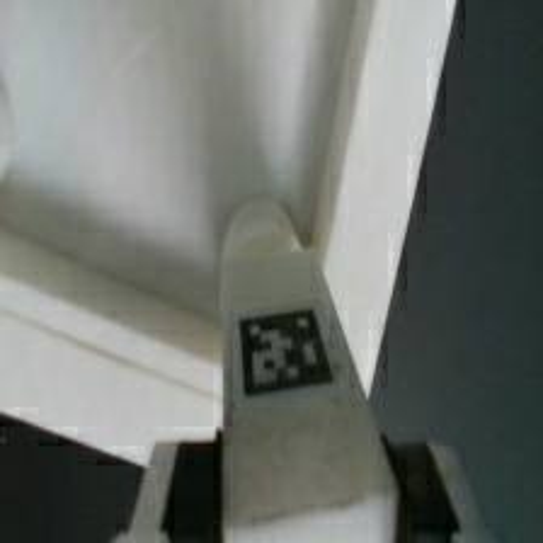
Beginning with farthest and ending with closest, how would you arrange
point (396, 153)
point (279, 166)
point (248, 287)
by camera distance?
point (279, 166)
point (396, 153)
point (248, 287)

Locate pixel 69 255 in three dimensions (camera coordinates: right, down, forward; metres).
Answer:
(-0.083, -0.003, 0.154)

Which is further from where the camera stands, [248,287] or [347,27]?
[347,27]

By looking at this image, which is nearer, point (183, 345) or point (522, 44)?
point (183, 345)

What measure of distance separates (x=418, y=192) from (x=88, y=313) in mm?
137

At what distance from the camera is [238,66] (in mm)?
152

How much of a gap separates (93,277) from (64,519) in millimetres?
70

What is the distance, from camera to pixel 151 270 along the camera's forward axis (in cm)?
15.9

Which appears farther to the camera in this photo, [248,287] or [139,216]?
[139,216]

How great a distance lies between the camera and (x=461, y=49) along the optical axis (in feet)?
0.538

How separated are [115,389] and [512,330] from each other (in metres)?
0.181

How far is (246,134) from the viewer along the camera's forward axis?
156 millimetres

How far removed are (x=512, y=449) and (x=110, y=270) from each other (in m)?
0.201

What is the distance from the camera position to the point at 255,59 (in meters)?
0.152

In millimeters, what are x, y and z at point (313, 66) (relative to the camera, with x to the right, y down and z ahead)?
(16, -46, 155)

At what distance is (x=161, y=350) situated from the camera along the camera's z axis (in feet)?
0.454

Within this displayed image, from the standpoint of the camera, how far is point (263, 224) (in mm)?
137

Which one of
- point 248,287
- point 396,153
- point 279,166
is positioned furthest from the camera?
point 279,166

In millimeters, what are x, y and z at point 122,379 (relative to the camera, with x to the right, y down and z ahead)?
(-55, 23, 138)

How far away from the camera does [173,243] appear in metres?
0.158

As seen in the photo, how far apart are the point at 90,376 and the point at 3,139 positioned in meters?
0.059

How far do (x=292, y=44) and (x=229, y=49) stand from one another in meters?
0.025

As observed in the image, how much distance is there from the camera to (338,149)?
0.146 m
